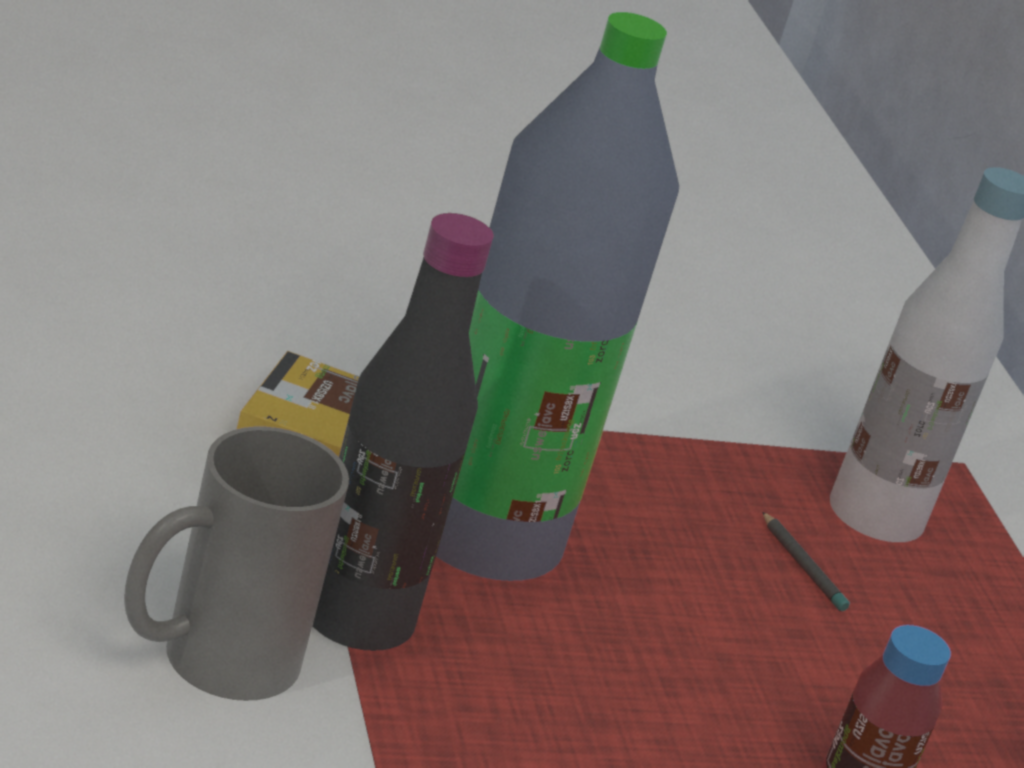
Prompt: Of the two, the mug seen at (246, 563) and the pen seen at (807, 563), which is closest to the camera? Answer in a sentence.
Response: That would be the mug.

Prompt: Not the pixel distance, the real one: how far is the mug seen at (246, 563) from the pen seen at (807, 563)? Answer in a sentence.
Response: The distance is about 1.3 feet.

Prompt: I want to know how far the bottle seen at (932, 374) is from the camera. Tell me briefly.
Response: 4.4 feet.

